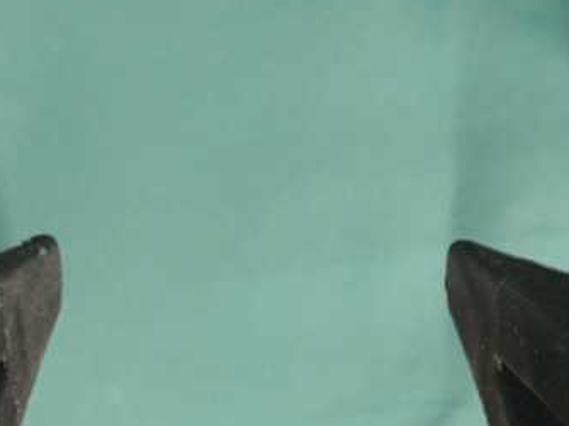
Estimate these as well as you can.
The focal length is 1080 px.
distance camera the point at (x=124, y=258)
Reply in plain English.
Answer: 16.4 inches, roughly.
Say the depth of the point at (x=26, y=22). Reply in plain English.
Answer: It's 14.6 inches away.
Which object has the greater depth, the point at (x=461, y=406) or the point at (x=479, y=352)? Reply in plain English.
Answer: The point at (x=461, y=406) sits farther back.
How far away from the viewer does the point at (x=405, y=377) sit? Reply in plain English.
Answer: It's roughly 18.1 inches from the lens.
